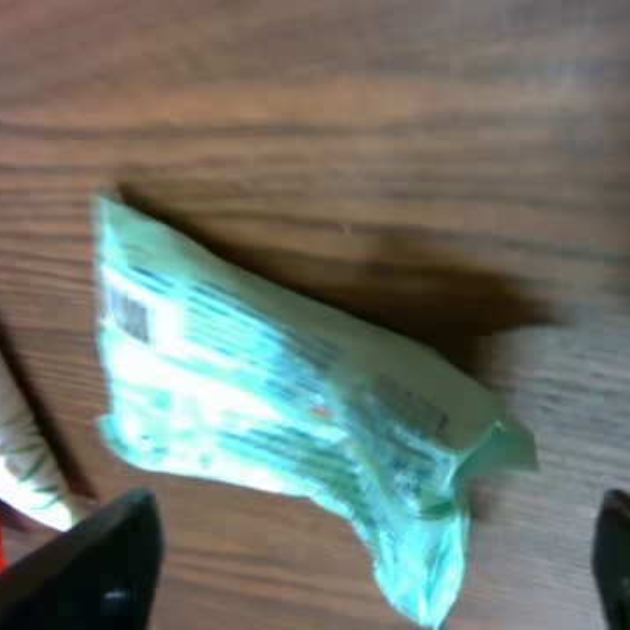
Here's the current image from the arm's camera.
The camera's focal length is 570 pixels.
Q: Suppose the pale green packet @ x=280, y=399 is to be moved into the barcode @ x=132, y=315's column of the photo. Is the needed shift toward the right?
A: no
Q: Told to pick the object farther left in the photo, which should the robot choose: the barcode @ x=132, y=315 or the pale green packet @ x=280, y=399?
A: the barcode
